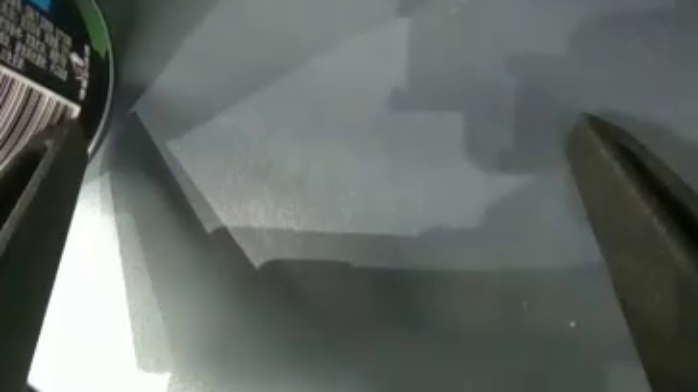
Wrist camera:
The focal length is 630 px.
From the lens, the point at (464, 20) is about 12.9 cm away.
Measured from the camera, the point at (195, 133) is 12.9 cm away.
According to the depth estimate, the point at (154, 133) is 13.0 cm from the camera.
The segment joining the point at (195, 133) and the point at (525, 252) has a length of 7.1 cm.
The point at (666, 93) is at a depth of 12.7 cm.
